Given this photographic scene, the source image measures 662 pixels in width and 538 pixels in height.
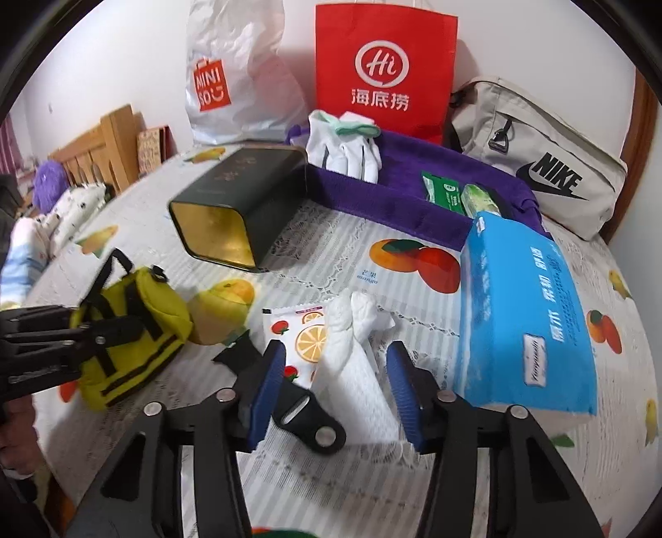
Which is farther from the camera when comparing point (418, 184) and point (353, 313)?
point (418, 184)

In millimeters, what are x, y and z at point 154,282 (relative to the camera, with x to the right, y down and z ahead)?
(-128, 0, 146)

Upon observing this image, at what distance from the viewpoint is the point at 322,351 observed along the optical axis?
14.5 cm

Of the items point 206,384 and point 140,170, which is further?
point 140,170

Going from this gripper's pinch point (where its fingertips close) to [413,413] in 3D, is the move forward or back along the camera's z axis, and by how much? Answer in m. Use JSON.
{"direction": "back", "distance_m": 0.057}

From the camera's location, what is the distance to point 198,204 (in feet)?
0.518

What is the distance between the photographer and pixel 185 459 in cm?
10.0

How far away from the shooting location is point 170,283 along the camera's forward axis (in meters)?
0.187

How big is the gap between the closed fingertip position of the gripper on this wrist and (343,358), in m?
0.012

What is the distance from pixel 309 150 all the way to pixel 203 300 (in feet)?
0.676

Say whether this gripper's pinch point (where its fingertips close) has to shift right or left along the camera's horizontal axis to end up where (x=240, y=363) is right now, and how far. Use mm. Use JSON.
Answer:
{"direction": "left", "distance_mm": 60}

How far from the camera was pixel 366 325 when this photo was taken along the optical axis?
0.474ft

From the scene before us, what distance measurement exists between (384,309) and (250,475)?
0.140m

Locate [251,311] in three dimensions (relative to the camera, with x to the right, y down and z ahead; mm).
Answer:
(-61, 21, 174)

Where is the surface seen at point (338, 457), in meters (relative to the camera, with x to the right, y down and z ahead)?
(0.001, 0.093, 0.112)

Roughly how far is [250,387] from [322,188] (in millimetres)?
215

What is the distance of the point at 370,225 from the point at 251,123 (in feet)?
1.000

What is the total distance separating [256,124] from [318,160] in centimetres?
19.8

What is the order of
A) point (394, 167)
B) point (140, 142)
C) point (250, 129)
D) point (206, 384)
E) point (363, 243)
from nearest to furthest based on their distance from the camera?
1. point (206, 384)
2. point (363, 243)
3. point (394, 167)
4. point (250, 129)
5. point (140, 142)

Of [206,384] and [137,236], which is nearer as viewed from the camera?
[206,384]

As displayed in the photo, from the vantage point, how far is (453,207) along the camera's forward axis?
26.5 centimetres

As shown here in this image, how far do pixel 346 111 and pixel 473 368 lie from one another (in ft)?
1.407

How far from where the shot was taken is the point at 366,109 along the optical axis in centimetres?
35.6

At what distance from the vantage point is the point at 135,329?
0.131 metres

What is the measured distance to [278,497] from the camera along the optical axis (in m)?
0.094

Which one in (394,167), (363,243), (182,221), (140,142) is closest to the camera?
(182,221)

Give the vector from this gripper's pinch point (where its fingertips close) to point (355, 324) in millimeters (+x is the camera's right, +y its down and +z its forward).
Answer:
(10, -12, 16)
